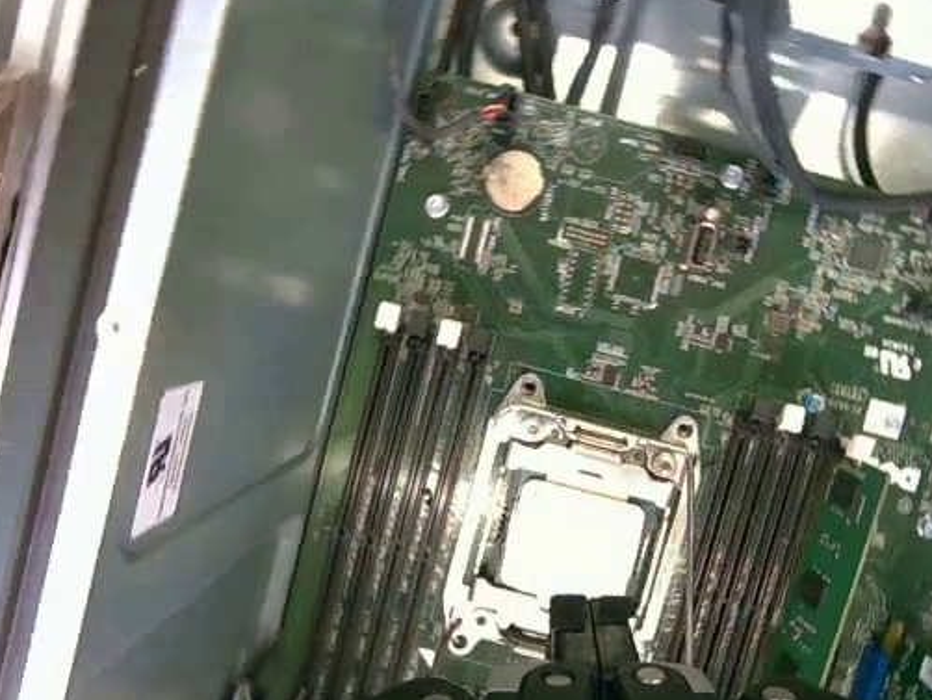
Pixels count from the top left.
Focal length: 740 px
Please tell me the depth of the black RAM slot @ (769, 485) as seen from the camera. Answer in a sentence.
Its depth is about 0.254 m.
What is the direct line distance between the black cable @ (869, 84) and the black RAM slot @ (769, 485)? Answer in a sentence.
I'd say 0.144 m.
